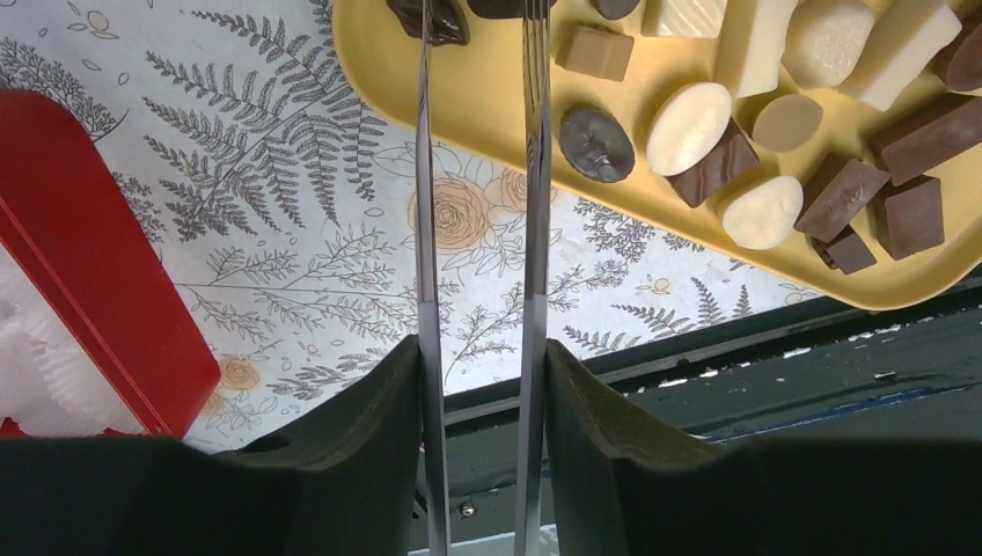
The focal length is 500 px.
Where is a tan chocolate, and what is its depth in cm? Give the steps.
Location: (594, 55)
Edges: (564, 45), (629, 60)
Size in the image = √((629 - 564)² + (60 - 45)²) = 67 px
Physical size ≈ 2.5 cm
Distance = focal length · physical size / size in the image = 500 · 2.5 / 67 = 18.7 cm
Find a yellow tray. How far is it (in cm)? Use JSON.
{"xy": [475, 78], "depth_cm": 20.2}
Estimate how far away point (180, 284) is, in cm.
26.7
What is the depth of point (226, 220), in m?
0.244
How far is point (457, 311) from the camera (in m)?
0.274
